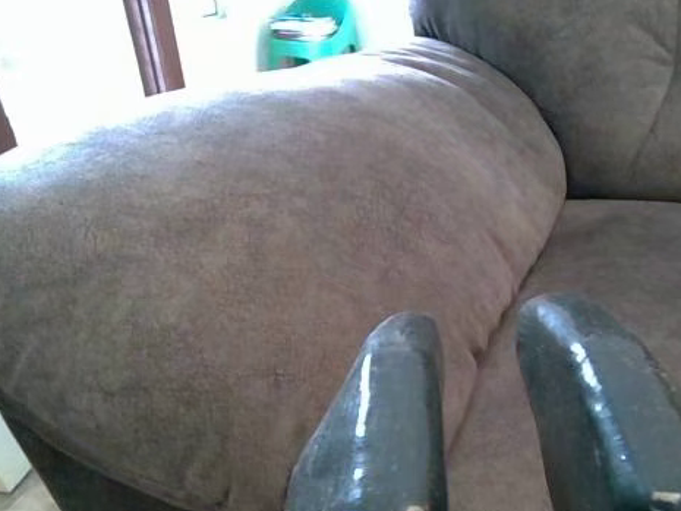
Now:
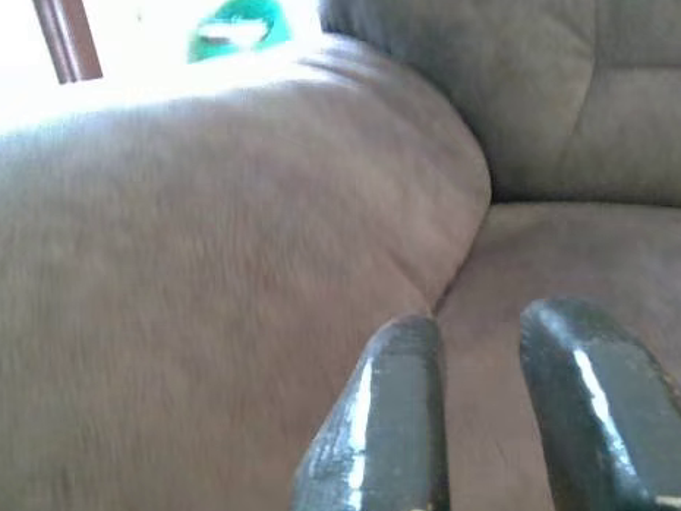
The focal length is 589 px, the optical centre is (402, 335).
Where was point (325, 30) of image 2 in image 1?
[418, 34]
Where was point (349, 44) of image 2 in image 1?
[441, 48]
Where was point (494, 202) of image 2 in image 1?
[569, 197]
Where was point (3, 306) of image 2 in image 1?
[228, 249]
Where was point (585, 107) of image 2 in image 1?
[661, 111]
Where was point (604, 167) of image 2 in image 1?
[676, 168]
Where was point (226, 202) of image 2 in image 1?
[369, 181]
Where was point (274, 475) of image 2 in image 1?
hidden
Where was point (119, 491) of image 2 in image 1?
[313, 391]
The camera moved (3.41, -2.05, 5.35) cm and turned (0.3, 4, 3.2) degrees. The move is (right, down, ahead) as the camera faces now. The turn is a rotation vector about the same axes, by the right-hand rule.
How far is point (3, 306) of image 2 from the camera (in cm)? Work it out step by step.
Match in image 1: (228, 249)
Lens distortion: small
Without the rotation = (228, 249) rotated by (-0.3, -4, -3.2) degrees = (178, 261)
Parallax in x = 178 − 3 = 175 px
Pixels from centre = 178 − 402 = -224 px
Depth = (focal length × move right − pixels from centre × move ahead) / parallax = (589 × 3.41 − (-224) × 5.35) / 175 = (2008.49 − (-1198.4)) / 175 = 3206.89 / 175 = 18.3 cm
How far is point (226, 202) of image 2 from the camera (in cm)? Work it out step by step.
Match in image 1: (369, 181)
Lens distortion: small
Without the rotation = (369, 181) rotated by (-0.3, -4, -3.2) degrees = (319, 186)
Parallax in x = 319 − 226 = 93 px
Pixels from centre = 319 − 402 = -83 px
Depth = (focal length × move right − pixels from centre × move ahead) / parallax = (589 × 3.41 − (-83) × 5.35) / 93 = (2008.49 − (-444.05)) / 93 = 2452.54 / 93 = 26.4 cm
